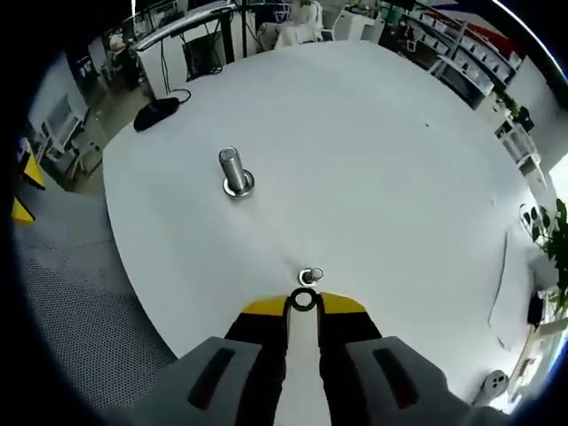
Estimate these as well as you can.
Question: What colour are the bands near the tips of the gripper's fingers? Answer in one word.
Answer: Yellow

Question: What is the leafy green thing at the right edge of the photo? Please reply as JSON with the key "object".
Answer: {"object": "plant"}

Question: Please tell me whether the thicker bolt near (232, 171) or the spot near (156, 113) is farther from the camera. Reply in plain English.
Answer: Looking at the thicker bolt near (232, 171) and the spot near (156, 113), the one further back is the spot near (156, 113).

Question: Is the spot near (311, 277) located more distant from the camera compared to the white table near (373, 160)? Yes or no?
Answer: no

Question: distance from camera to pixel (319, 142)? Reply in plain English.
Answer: The range from the camera to pixel (319, 142) is 25.6 cm.

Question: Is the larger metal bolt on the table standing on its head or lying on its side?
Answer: It is standing upright on its head.

